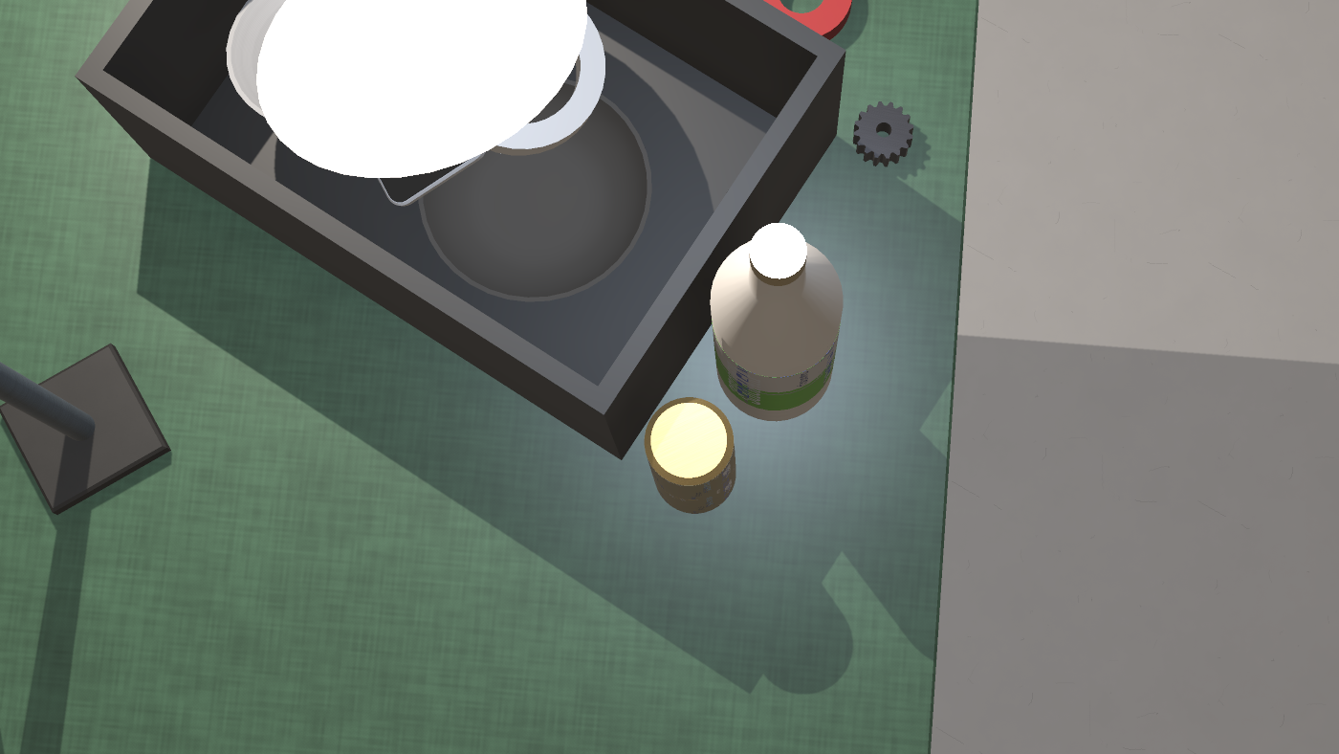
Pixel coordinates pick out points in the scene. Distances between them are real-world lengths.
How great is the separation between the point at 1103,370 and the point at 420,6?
1.170 meters

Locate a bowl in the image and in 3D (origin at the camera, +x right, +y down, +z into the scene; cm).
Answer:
(545, 210), at (-8.2, -11.0, 148.9)

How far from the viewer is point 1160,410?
2.368 meters

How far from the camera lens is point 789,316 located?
4.078 feet

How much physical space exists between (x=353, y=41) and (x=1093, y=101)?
1.225m

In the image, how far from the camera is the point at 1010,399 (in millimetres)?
2376

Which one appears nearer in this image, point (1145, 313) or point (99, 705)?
point (99, 705)

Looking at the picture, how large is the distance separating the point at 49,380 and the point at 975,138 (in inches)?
48.69

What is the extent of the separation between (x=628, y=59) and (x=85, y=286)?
1.286 ft

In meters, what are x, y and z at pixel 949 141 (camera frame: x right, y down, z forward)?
(0.185, -0.156, 1.494)

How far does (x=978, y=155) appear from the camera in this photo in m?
2.428

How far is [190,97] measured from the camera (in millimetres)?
1486

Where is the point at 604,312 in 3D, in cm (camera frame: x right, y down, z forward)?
(-4.2, -4.2, 147.8)

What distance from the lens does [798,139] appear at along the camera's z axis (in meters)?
1.360

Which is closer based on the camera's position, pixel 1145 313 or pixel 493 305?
pixel 493 305

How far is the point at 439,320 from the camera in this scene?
1359 mm

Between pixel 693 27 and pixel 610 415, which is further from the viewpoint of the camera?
pixel 693 27

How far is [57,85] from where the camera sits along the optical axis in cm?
152.6

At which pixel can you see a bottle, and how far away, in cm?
(776, 323), 124.7 cm
